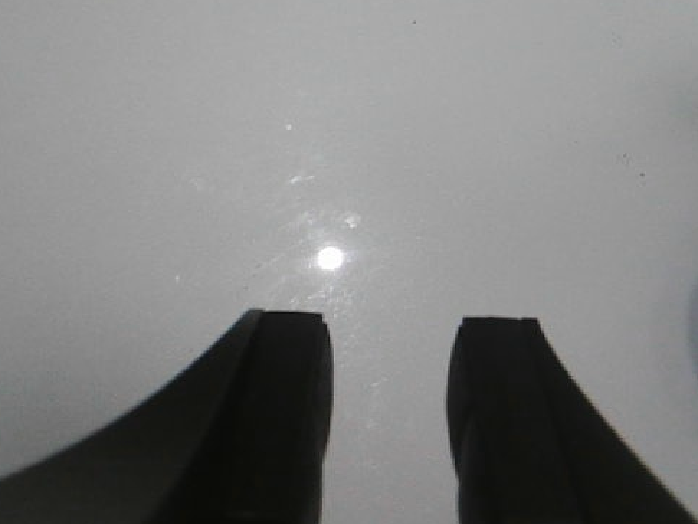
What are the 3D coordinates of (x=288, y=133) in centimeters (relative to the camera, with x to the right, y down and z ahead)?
(-4.7, -10.0, 54.5)

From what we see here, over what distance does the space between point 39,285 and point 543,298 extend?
343 millimetres

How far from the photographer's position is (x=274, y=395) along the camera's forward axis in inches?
3.79

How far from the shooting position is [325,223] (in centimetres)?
50.3

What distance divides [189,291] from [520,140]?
0.26 m

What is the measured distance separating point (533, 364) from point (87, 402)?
41.3cm

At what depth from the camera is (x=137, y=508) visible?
0.224 ft

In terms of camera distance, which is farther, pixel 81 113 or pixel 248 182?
pixel 81 113

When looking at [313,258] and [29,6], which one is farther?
[29,6]

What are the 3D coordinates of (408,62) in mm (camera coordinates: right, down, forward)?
(48, -163, 564)

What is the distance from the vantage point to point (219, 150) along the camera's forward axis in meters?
0.55

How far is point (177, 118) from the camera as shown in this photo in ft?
1.85

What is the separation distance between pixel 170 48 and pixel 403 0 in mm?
205

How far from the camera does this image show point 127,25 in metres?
0.62

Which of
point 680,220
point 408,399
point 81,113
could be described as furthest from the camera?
point 81,113

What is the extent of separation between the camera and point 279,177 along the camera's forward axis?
20.73 inches

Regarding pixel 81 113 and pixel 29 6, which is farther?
pixel 29 6

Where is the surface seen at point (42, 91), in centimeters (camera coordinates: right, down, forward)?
(-25.3, -14.2, 59.6)

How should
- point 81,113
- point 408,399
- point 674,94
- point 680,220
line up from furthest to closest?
point 81,113 > point 674,94 > point 680,220 > point 408,399

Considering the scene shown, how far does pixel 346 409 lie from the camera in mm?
439

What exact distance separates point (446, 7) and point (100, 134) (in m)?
0.30

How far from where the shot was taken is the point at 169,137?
55.7cm

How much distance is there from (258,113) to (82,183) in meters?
0.14
